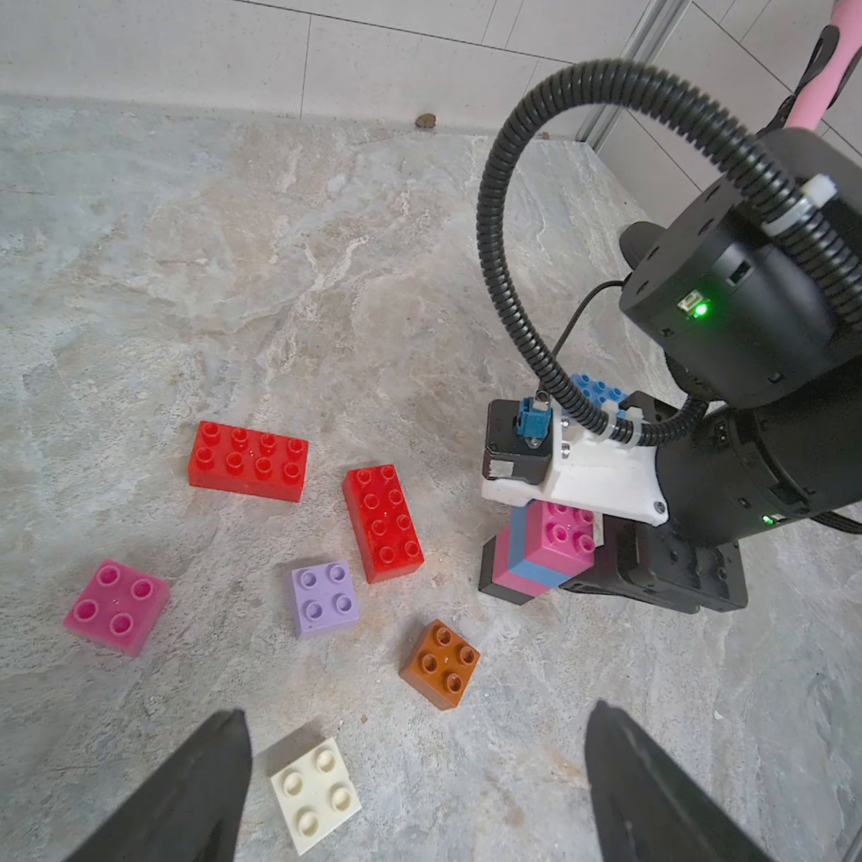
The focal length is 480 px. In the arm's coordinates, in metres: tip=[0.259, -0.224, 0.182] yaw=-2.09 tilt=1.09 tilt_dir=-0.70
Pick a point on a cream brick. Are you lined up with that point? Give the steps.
Cream brick: at (316, 791)
Spot straight below the gripper: (307, 764)
Gap right in the image: about 0.005 m
Gap up in the image: about -0.010 m
Image right, in the arm's axes = (cos(yaw), sin(yaw)) = (cos(-2.09), sin(-2.09)) = (-0.496, -0.868)
Image up, in the arm's axes = (-sin(yaw), cos(yaw)) = (0.868, -0.496)
Move = gap right * image right + gap up * image up = 0.005 * (-0.496, -0.868) + (-0.010) * (0.868, -0.496) = (-0.011, 0.001) m
New position = tip + move = (0.259, -0.224) + (-0.011, 0.001) = (0.248, -0.223) m
Distance to move = sqrt((-0.011)^2 + 0.001^2) = 0.011 m
Lined up (within 0.02 m)? 0.011 < 0.02, so yes
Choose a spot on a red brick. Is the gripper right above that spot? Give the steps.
Red brick: at (384, 522)
Spot straight below the gripper: (307, 764)
Gap right in the image: about 0.030 m
Gap up in the image: about 0.114 m
Image right, in the arm's axes = (cos(yaw), sin(yaw)) = (cos(-2.09), sin(-2.09)) = (-0.496, -0.868)
Image up, in the arm's axes = (-sin(yaw), cos(yaw)) = (0.868, -0.496)
Move = gap right * image right + gap up * image up = 0.030 * (-0.496, -0.868) + 0.114 * (0.868, -0.496) = (0.084, -0.083) m
New position = tip + move = (0.259, -0.224) + (0.084, -0.083) = (0.343, -0.307) m
Distance to move = sqrt(0.084^2 + (-0.083)^2) = 0.118 m
Lined up (within 0.02 m)? 0.118 >= 0.02, so no
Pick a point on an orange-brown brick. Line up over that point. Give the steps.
Orange-brown brick: at (438, 662)
Spot straight below the gripper: (307, 764)
Gap right in the image: about 0.063 m
Gap up in the image: about 0.044 m
Image right, in the arm's axes = (cos(yaw), sin(yaw)) = (cos(-2.09), sin(-2.09)) = (-0.496, -0.868)
Image up, in the arm's axes = (-sin(yaw), cos(yaw)) = (0.868, -0.496)
Move = gap right * image right + gap up * image up = 0.063 * (-0.496, -0.868) + 0.044 * (0.868, -0.496) = (0.007, -0.077) m
New position = tip + move = (0.259, -0.224) + (0.007, -0.077) = (0.266, -0.301) m
Distance to move = sqrt(0.007^2 + (-0.077)^2) = 0.077 m
Lined up to begin with (within 0.02 m)? 0.077 >= 0.02, so no
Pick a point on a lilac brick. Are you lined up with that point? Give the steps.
Lilac brick: at (323, 598)
Spot straight below the gripper: (307, 764)
Gap right in the image: about -0.002 m
Gap up in the image: about 0.069 m
Image right, in the arm's axes = (cos(yaw), sin(yaw)) = (cos(-2.09), sin(-2.09)) = (-0.496, -0.868)
Image up, in the arm's axes = (-sin(yaw), cos(yaw)) = (0.868, -0.496)
Move = gap right * image right + gap up * image up = -0.002 * (-0.496, -0.868) + 0.069 * (0.868, -0.496) = (0.061, -0.032) m
New position = tip + move = (0.259, -0.224) + (0.061, -0.032) = (0.320, -0.256) m
Distance to move = sqrt(0.061^2 + (-0.032)^2) = 0.069 m
Lined up (within 0.02 m)? 0.069 >= 0.02, so no
